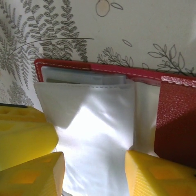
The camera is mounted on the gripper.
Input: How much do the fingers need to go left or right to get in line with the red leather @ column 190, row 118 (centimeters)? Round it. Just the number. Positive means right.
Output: 4
